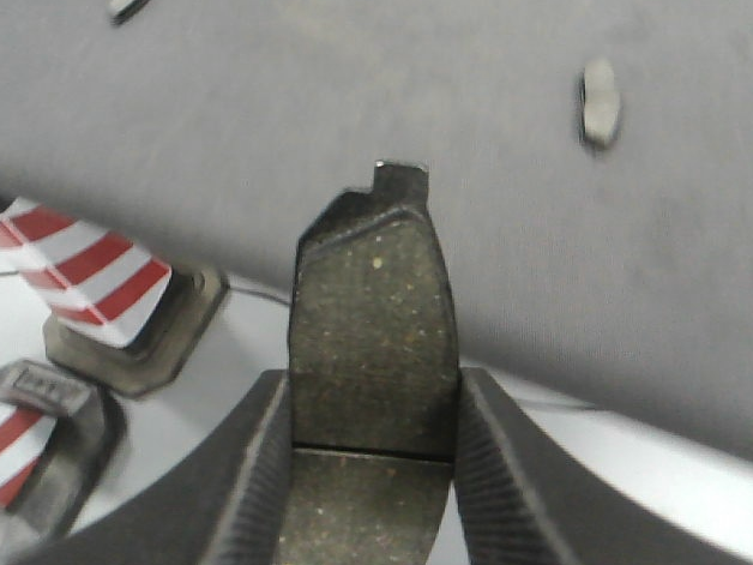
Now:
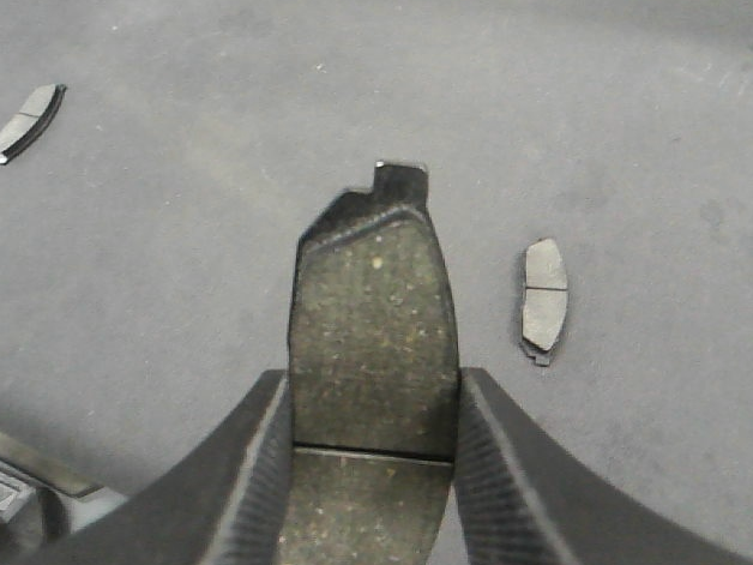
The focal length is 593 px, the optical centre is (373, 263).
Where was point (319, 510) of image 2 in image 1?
moved
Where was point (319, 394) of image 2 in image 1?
moved
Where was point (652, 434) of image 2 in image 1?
[694, 196]
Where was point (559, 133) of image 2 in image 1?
out of view
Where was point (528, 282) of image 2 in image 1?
[586, 90]
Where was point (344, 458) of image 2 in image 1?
moved
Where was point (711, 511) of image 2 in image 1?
[744, 245]
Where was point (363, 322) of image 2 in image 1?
moved
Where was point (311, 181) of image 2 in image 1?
[390, 29]
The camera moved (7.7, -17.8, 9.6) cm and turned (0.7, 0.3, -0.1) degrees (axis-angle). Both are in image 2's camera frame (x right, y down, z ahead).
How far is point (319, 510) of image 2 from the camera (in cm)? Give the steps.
Match in image 1: it moved, so can't triangulate
Depth by eye ≈ 12.0 cm
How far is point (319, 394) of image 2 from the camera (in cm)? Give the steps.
Match in image 1: it moved, so can't triangulate
Depth by eye ≈ 11.8 cm
